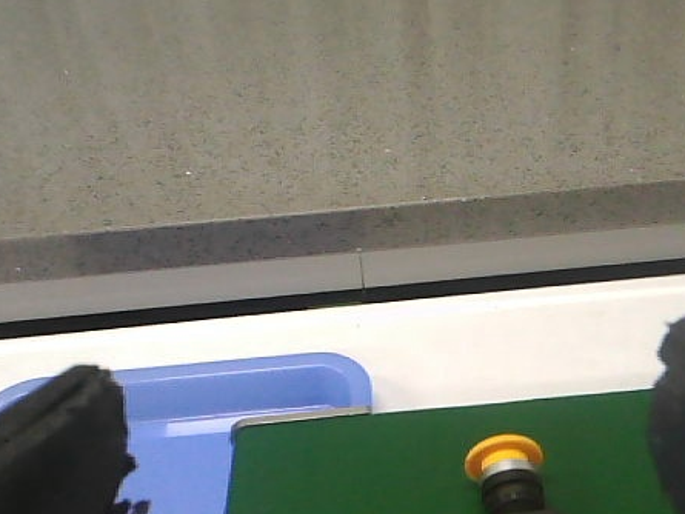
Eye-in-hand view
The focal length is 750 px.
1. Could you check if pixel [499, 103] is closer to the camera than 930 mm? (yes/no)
Yes.
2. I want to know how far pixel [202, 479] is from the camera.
Around 488 mm.
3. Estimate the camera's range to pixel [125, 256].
Around 572 mm.
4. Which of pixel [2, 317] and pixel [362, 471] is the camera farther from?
Pixel [2, 317].
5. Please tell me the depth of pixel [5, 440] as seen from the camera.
Around 81 mm.
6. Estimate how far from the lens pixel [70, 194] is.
Around 602 mm.
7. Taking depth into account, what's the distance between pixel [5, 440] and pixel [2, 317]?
Around 581 mm.
